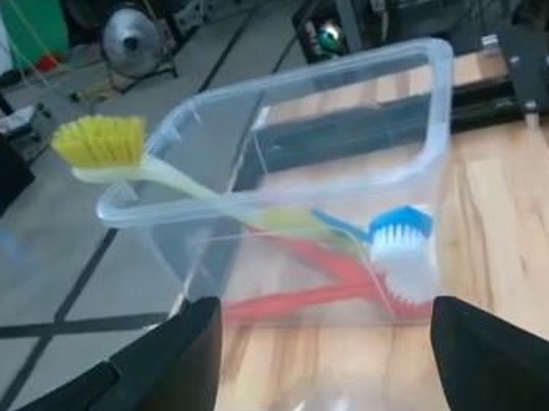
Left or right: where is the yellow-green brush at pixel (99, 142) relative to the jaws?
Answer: left
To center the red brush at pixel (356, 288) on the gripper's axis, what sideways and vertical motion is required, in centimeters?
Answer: right 4 cm, down 11 cm
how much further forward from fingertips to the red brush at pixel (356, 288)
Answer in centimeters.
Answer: ~24 cm
